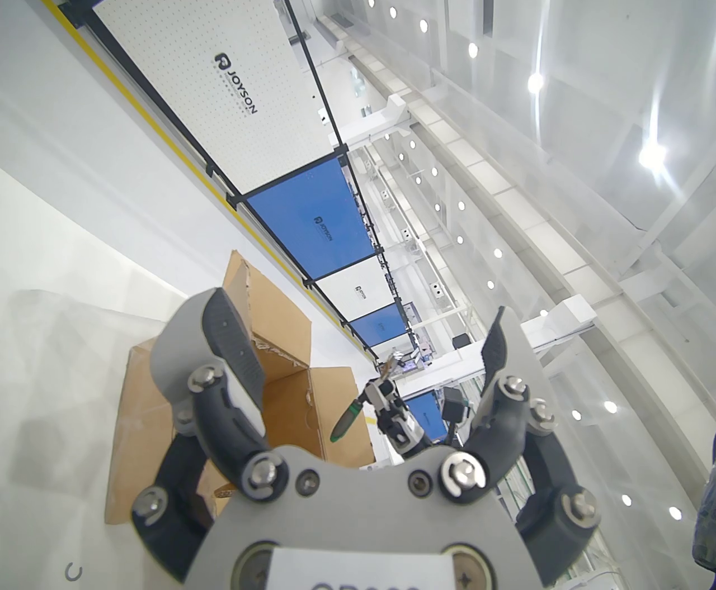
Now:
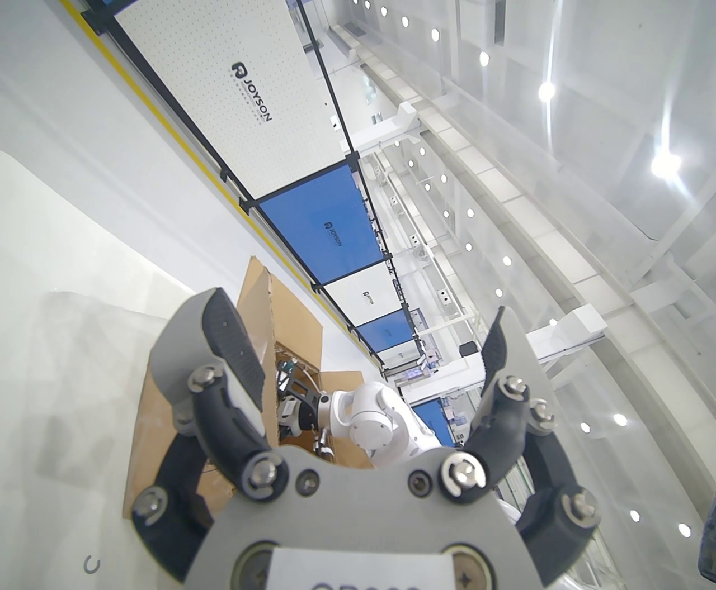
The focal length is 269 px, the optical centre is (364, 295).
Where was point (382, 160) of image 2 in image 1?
[373, 154]
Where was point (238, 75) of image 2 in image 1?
[221, 66]
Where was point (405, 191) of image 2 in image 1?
[396, 185]
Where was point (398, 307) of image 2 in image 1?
[391, 301]
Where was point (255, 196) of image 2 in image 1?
[242, 191]
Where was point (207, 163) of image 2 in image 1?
[192, 158]
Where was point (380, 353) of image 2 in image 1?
[374, 347]
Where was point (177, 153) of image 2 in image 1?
[160, 148]
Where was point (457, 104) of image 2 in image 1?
[447, 96]
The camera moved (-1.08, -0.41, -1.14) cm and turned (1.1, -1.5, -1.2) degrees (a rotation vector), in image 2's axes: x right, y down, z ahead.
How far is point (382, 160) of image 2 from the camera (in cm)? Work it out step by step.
Match in image 1: (373, 154)
Lens distortion: small
Corrected for the turn = (373, 154) rotated by (-1.1, 1.5, 1.2) degrees = (383, 161)
Disparity in x = 383 - 382 = 1 px, too small to triangulate
Estimated depth ≈ 828.1 cm
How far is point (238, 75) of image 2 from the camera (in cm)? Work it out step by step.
Match in image 1: (221, 66)
Lens distortion: too large to triangulate
Estimated depth ≈ 177.5 cm
